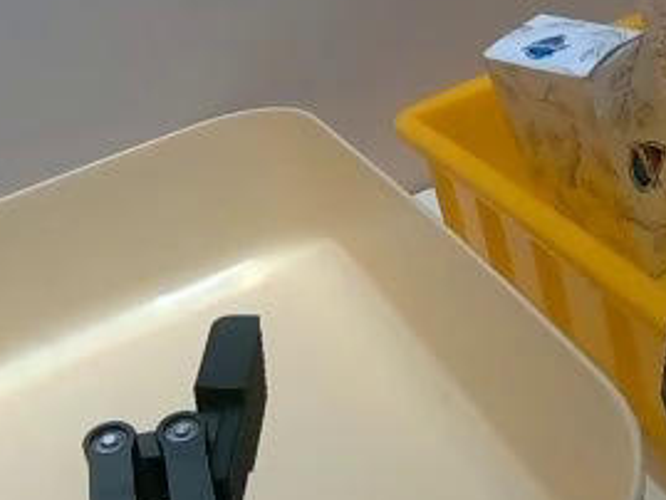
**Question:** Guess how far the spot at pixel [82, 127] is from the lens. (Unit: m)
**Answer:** 0.467 m.

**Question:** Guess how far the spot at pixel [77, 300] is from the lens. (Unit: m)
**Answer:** 0.485 m.

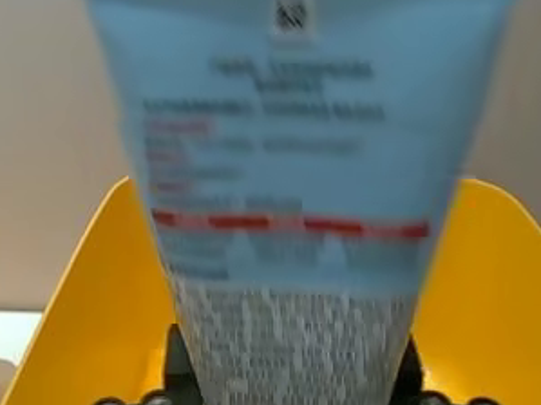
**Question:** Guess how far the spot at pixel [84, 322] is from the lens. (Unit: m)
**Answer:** 0.289 m.

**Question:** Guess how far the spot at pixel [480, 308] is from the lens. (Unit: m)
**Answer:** 0.371 m.

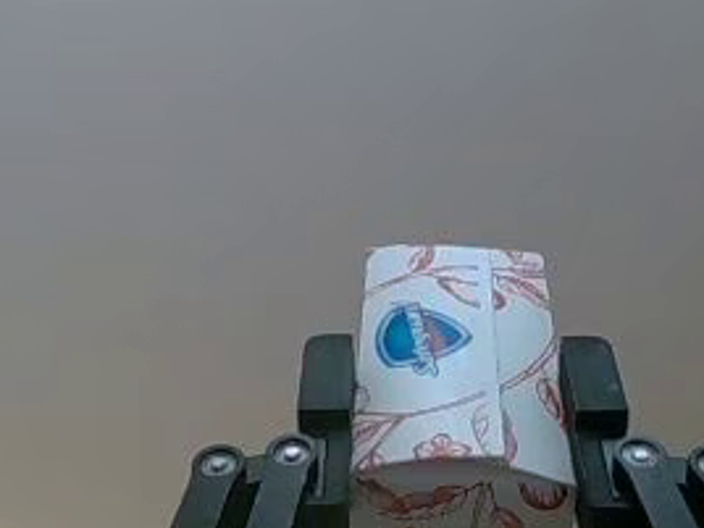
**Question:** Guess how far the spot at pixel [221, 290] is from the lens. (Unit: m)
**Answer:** 0.504 m.

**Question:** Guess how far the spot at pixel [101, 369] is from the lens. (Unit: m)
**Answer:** 0.538 m.

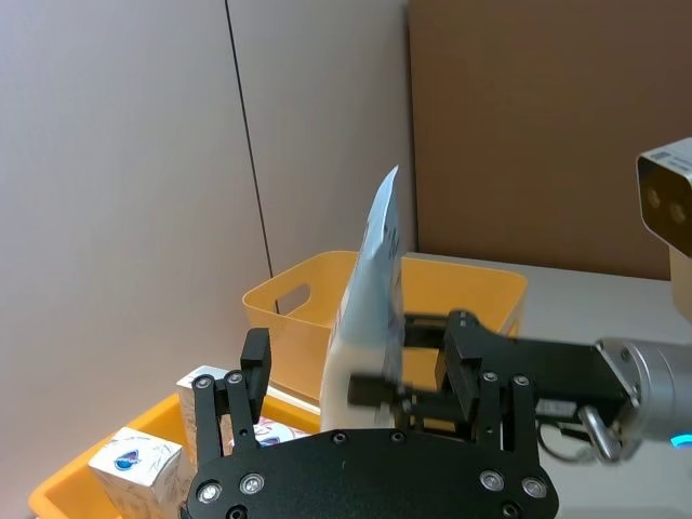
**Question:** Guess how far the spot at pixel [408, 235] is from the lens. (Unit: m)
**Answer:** 0.957 m.

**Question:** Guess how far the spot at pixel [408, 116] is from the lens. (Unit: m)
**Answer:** 0.894 m.

